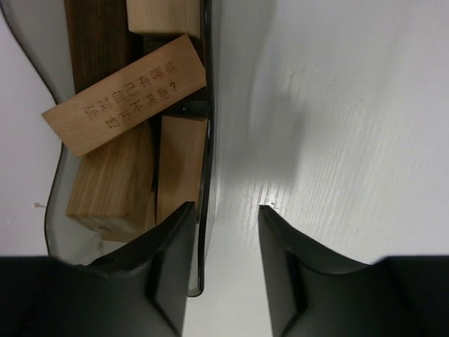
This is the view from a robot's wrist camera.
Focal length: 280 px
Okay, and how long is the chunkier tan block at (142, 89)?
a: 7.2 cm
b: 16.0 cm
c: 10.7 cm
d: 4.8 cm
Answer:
a
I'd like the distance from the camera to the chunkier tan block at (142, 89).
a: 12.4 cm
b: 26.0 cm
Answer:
a
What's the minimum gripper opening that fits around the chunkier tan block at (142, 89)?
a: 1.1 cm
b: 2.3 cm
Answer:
b
